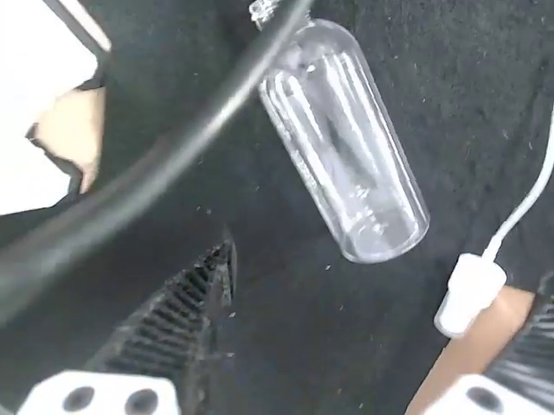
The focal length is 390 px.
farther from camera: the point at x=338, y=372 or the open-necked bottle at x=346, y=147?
The point at x=338, y=372
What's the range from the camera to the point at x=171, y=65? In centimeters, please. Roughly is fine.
17 cm
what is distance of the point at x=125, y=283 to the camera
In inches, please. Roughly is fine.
8 in
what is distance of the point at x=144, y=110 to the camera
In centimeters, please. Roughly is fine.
17 cm
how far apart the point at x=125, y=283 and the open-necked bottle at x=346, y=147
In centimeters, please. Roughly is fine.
13 cm
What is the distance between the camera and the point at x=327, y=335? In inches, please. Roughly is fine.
9 in
